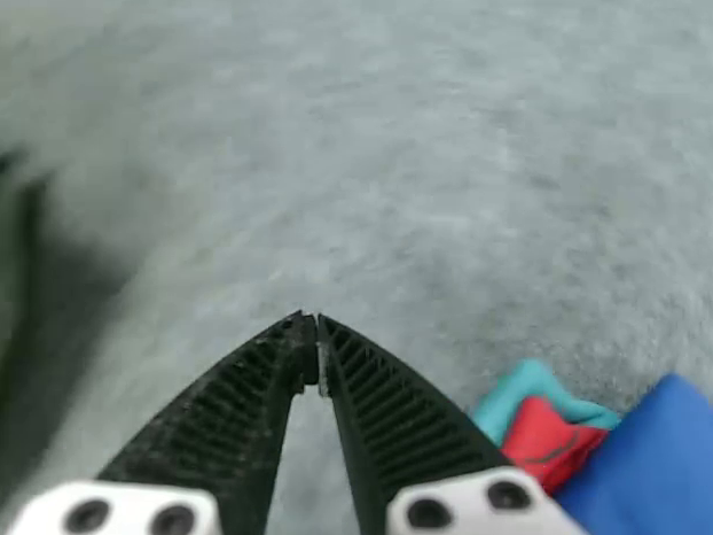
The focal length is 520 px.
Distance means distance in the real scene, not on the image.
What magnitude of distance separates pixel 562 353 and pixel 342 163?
0.124m

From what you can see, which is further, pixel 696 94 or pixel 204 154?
pixel 696 94

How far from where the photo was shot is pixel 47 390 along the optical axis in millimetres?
180

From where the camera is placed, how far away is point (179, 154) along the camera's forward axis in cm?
18.9

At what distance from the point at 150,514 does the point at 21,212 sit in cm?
14.6

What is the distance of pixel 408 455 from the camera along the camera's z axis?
8.9 cm

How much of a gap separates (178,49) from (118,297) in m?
0.092

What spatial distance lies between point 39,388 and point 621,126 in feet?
0.836

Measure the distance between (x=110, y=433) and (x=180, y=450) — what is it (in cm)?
11.6

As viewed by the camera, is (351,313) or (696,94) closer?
(351,313)

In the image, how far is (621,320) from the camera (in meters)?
0.233

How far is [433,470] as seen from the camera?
0.086 metres

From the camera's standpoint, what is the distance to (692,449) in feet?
0.650

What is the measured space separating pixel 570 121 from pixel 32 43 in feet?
0.689

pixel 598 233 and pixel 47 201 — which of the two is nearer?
pixel 47 201

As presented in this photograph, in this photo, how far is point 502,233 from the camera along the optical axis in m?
0.217

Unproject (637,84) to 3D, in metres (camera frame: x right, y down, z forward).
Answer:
(0.126, -0.082, 0.234)

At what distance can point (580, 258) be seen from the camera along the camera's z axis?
0.227m

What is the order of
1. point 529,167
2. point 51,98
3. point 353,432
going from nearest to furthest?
point 353,432, point 51,98, point 529,167

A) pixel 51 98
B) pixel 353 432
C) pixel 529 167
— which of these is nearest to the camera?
pixel 353 432

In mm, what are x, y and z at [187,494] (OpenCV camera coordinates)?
(-24, 32, 75)

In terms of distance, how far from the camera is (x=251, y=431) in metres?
0.093

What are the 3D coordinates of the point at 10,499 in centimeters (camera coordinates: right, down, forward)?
(-11.8, 7.9, 17.8)
